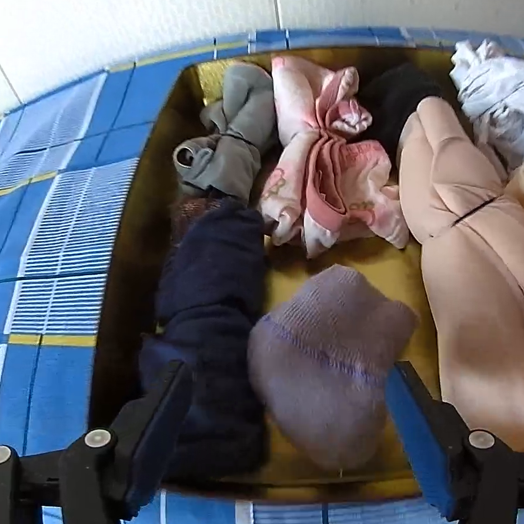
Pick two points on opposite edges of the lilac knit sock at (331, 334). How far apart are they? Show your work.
Actual size: about 7.8 cm
Endpoints: (296, 447), (352, 268)
Apparent size = sqrt((352 - 296)^2 + (447 - 268)^2) = 188 px
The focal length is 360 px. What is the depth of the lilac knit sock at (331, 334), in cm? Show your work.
Distance from the camera = focal length * actual size / apparent size = 360 * 7.8 / 188 = 14.9 cm
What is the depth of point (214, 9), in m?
0.346
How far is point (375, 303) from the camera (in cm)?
14.7
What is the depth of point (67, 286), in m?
0.214
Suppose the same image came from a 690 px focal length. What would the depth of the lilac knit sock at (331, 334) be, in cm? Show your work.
Distance from the camera = focal length * actual size / apparent size = 690 * 7.8 / 188 = 28.6 cm
